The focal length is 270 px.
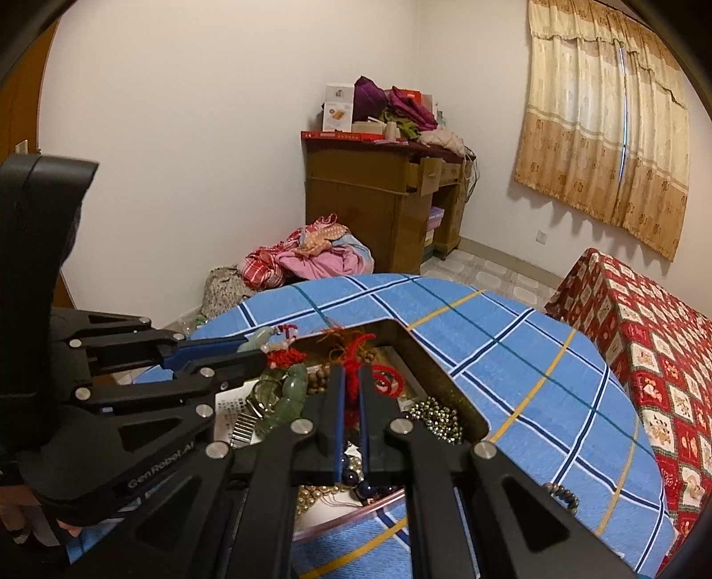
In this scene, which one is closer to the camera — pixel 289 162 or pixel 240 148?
pixel 240 148

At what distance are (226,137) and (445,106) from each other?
1.676 meters

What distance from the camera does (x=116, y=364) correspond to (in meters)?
0.099

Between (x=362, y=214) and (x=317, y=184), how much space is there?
0.302 metres

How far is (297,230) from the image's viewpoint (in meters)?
1.329

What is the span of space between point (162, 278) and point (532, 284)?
2.312m

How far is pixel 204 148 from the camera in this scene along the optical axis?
82.1 cm

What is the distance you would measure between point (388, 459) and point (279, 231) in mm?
1381

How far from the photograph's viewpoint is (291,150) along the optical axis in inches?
45.75

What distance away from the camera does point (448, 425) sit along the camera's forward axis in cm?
19.2

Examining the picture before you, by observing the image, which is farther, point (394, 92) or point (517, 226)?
point (517, 226)

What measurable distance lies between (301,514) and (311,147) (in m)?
1.409

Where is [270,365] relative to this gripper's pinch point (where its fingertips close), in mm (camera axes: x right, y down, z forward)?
(-50, 2, 35)

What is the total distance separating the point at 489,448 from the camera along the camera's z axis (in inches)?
2.48

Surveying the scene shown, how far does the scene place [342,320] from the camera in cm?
31.3

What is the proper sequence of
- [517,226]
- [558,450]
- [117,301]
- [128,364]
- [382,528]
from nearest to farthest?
[128,364], [382,528], [558,450], [117,301], [517,226]

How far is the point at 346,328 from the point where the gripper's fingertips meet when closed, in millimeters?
114

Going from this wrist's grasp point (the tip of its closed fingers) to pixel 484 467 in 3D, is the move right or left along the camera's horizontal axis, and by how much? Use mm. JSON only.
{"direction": "right", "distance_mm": 36}

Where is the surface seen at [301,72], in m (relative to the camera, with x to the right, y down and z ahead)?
(-0.222, -1.104, 0.943)

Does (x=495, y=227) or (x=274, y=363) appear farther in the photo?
(x=495, y=227)

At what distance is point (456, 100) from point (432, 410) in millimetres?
2232

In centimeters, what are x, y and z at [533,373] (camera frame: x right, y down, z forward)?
(21.0, 7.9, 24.9)

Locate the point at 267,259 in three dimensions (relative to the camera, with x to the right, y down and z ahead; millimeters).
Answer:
(-356, -197, 1167)

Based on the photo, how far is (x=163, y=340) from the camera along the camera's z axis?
4.77 inches

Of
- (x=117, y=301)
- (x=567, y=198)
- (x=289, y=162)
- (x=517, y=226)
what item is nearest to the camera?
(x=117, y=301)

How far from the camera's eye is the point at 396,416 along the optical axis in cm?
8.6

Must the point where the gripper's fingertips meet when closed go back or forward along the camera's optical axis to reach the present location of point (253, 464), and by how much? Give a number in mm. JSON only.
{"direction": "back", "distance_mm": 63}
